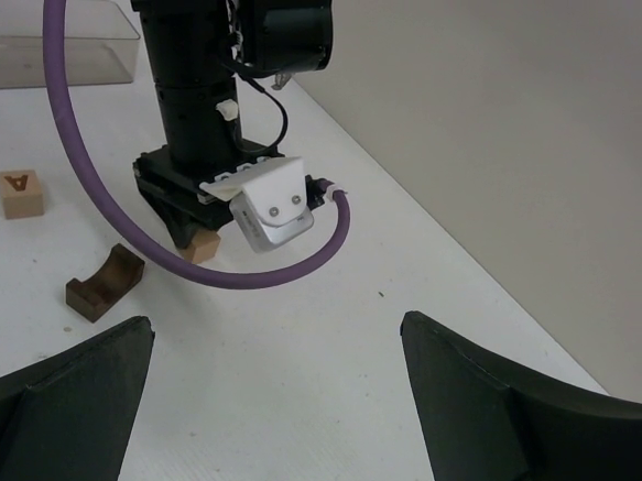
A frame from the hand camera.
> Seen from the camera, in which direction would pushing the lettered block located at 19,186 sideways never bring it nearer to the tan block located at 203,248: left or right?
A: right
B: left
B
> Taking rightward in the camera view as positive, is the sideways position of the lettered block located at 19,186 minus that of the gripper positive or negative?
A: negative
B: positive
A
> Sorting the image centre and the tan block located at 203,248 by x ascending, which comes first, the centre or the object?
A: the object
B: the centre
A
